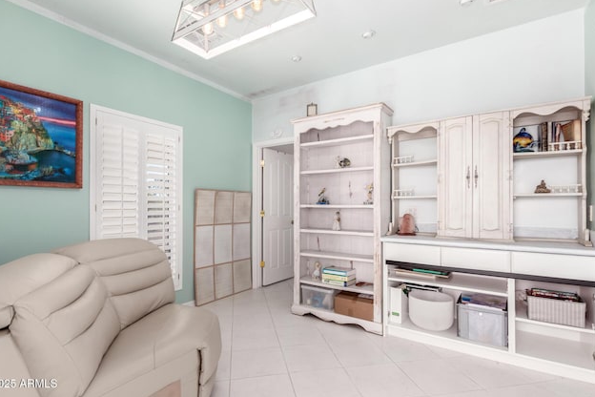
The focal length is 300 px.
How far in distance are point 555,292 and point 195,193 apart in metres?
3.52

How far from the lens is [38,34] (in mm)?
2400

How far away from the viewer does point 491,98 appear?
2.83 metres

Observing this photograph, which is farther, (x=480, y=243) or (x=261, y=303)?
(x=261, y=303)

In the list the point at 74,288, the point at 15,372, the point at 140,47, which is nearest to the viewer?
the point at 15,372

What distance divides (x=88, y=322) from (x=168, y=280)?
896 millimetres

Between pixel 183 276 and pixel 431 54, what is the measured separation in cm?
362

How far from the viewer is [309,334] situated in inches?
114

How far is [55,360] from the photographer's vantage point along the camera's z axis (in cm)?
117

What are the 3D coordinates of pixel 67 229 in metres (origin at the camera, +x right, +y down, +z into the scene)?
(-1.96, 0.26, 2.57)

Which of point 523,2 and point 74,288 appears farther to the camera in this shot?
point 523,2

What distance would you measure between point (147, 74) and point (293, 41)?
1.57 metres

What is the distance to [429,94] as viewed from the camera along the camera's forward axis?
3.14 m

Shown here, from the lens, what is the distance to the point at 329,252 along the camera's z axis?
3.56 metres

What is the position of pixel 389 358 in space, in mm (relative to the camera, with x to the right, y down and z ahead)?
(734, 1276, 2437)

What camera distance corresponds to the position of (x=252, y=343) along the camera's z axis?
2.69 m

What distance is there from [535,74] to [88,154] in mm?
3998

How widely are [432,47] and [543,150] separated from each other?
1.43 meters

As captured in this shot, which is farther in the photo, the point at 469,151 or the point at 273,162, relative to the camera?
the point at 273,162

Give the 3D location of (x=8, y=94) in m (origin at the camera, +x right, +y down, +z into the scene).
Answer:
(-2.14, -0.76, 2.22)

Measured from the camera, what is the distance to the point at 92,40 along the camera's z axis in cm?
273

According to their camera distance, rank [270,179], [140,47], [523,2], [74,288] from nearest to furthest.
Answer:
1. [74,288]
2. [523,2]
3. [140,47]
4. [270,179]

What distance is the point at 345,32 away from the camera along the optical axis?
9.21 ft
